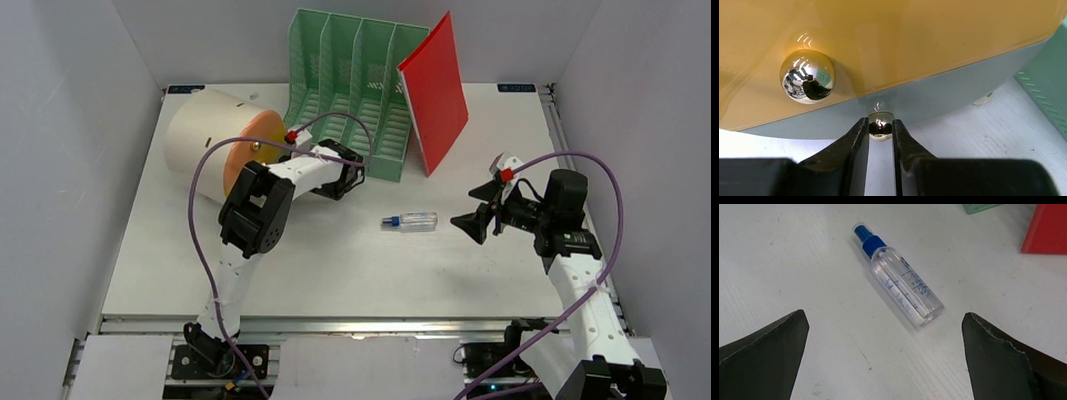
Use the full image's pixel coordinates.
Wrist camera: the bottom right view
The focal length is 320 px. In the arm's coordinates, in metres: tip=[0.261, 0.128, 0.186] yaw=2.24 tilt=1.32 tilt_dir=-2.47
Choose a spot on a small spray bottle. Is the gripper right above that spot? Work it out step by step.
Small spray bottle: at (898, 279)
Where the gripper would land: (890, 376)
Offset right in the image ≈ 0.006 m
Offset up in the image ≈ 0.097 m
Image right, in the arm's axes = (cos(yaw), sin(yaw)) = (cos(2.24), sin(2.24)) = (-0.620, 0.784)
Image up, in the arm's axes = (-sin(yaw), cos(yaw)) = (-0.784, -0.620)
Move = offset right · image right + offset up · image up = 0.006 · (-0.620, 0.784) + 0.097 · (-0.784, -0.620) = (-0.080, -0.055) m
Target = tip + move = (0.261, 0.128) + (-0.080, -0.055) = (0.181, 0.073) m
Distance to move = √((-0.080)² + (-0.055)²) = 0.097 m
Lined up (within 0.02 m)? 0.097 ≥ 0.02, so no
